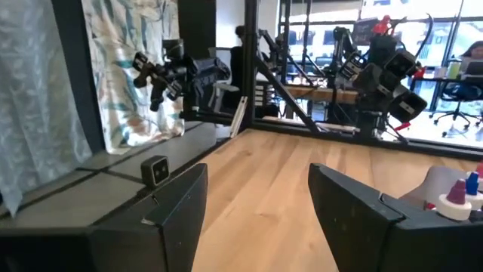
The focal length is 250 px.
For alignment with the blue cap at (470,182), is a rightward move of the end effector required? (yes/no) yes
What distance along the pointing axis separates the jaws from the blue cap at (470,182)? I'd say 0.139 metres.
